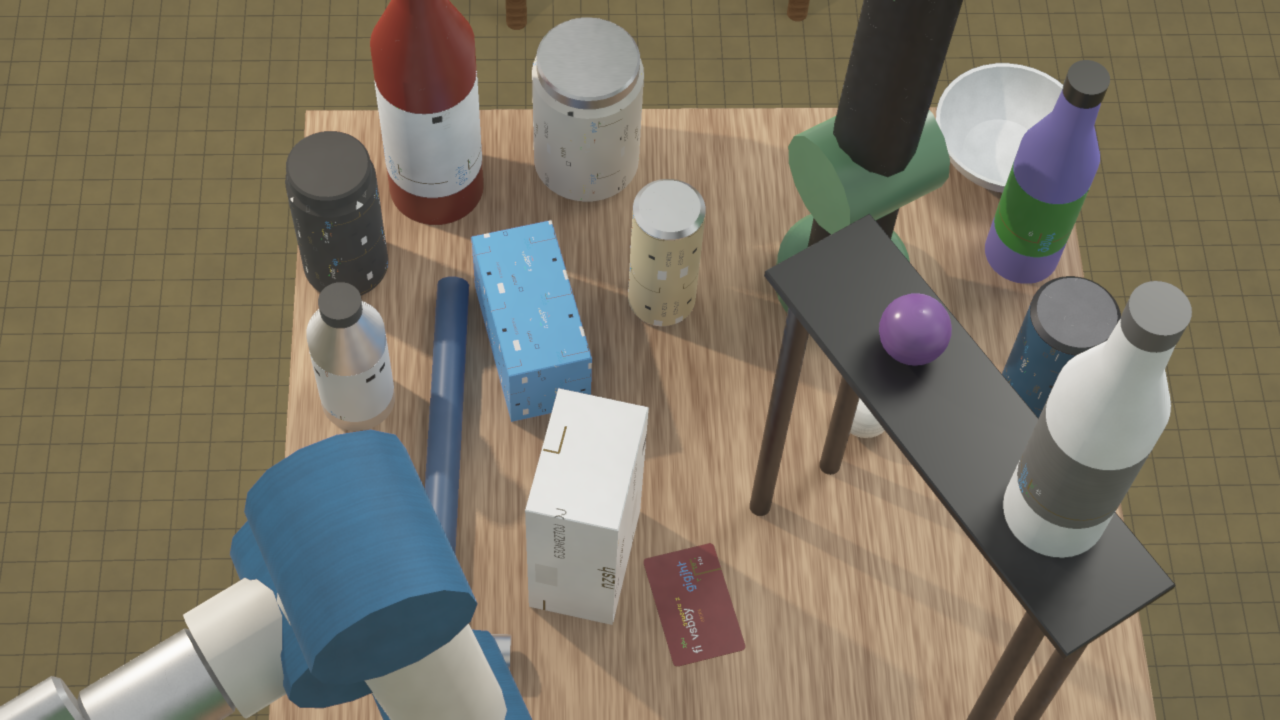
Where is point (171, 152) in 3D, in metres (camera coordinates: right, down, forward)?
(-0.601, -0.266, 2.545)

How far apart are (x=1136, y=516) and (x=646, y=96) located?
0.83 m

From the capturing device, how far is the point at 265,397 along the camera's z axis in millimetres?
2380

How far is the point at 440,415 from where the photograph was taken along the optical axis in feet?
4.84

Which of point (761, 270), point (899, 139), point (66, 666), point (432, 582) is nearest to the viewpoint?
point (432, 582)

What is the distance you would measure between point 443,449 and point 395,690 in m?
0.46

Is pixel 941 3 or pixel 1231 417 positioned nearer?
pixel 941 3

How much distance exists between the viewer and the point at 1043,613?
43.99 inches

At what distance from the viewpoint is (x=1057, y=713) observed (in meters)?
1.41

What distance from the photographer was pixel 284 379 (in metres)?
2.39

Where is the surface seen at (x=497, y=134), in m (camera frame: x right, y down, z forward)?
(-0.117, -0.185, 1.630)

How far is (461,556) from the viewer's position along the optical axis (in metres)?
1.45

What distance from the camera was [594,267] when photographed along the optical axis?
1.57 m

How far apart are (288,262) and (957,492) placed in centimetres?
147.3

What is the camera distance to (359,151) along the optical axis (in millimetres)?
1446

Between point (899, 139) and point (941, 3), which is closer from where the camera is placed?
point (941, 3)

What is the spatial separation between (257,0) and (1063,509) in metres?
1.84
